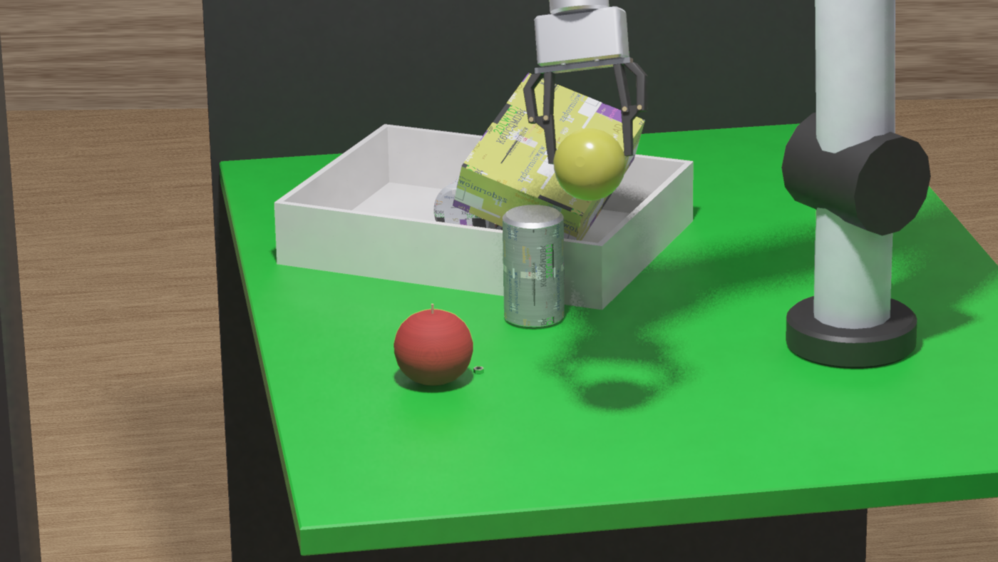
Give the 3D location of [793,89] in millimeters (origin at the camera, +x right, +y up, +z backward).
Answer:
(380, 247, -3926)

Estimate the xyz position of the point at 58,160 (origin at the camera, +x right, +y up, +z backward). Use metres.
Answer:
(-0.955, 0.260, -6.594)

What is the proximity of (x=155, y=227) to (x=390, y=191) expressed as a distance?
254.2 cm

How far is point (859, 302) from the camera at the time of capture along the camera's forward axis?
10.467 ft

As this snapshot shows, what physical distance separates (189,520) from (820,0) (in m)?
2.121

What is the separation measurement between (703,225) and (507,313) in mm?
380

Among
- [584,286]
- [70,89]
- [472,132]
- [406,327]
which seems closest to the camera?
[406,327]

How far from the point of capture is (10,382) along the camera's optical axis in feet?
9.570

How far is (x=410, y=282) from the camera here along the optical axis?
3.440 m

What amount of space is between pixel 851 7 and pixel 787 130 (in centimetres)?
85.6

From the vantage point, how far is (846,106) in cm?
311.2

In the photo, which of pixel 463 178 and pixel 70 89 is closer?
pixel 463 178

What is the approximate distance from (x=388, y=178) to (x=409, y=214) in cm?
11.7

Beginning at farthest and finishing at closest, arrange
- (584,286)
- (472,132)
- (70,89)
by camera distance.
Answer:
(70,89) → (472,132) → (584,286)

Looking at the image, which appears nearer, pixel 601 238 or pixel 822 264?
pixel 822 264

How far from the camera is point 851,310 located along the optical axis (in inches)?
125.74

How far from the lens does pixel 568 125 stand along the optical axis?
346.0cm

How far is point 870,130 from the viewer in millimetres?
3121

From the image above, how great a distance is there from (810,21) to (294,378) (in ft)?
3.379

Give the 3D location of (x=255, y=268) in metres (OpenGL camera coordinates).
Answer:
(-0.279, 0.014, -3.489)

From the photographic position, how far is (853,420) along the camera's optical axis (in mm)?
3067

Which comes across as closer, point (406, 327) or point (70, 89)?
point (406, 327)

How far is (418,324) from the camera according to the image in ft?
10.284
